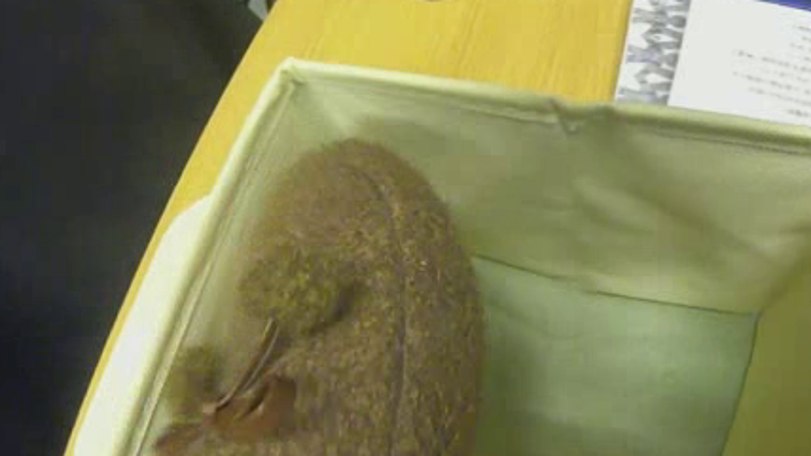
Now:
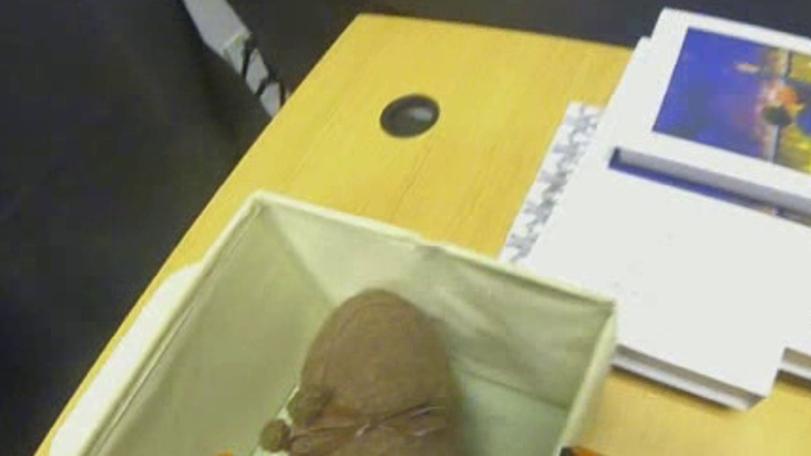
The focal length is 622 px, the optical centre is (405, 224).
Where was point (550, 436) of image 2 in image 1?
[745, 356]
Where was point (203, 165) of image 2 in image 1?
[191, 91]
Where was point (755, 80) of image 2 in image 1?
out of view
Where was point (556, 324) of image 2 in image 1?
[784, 194]
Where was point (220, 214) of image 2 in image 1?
[229, 124]
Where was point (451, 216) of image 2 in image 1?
[530, 85]
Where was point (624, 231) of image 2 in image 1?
[779, 66]
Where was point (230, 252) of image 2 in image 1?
[260, 154]
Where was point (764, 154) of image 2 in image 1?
out of view
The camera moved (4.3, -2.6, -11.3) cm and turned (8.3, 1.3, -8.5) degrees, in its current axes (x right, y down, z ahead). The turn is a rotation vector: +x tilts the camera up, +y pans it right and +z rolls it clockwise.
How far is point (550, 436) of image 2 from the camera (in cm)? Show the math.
Same point in image 1: (745, 356)
Lens distortion: too large to triangulate
Estimated depth: about 36.0 cm
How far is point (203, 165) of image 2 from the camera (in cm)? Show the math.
Same point in image 1: (191, 91)
Lens distortion: too large to triangulate
Estimated depth: about 98.6 cm
